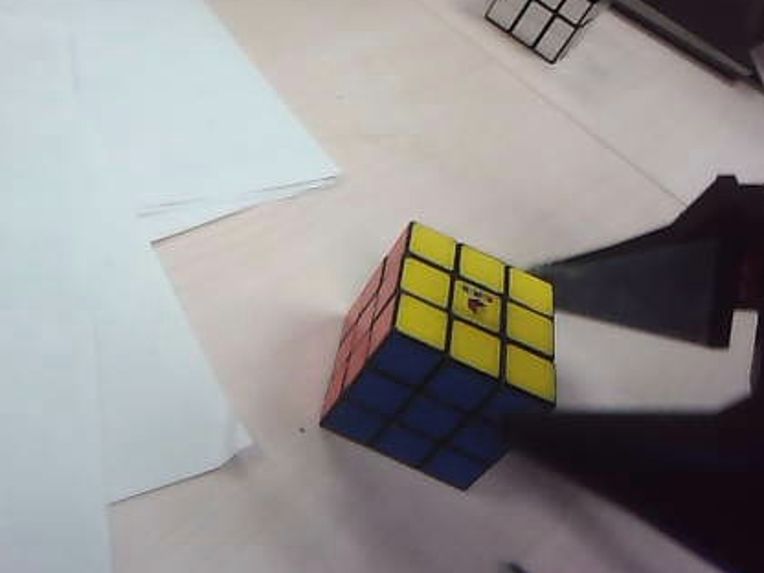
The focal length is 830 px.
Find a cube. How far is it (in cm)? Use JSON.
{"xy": [445, 348], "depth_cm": 25.1}
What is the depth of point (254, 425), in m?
0.284
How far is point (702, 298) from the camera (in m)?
0.296
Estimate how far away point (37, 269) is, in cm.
29.6
